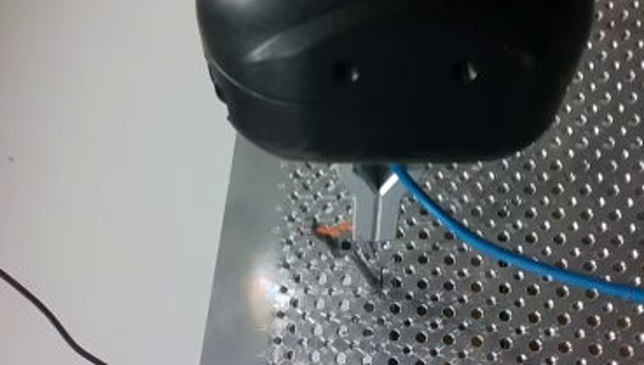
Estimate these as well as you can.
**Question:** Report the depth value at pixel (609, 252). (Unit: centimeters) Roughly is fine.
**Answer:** around 39 cm

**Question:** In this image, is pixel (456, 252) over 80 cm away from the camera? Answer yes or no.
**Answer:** no

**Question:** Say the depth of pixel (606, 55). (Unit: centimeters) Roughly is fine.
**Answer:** around 44 cm

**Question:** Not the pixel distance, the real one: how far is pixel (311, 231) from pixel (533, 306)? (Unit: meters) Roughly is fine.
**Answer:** around 0.18 m

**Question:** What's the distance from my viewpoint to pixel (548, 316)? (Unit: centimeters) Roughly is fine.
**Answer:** around 38 cm

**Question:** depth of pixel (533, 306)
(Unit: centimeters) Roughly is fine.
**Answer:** around 38 cm

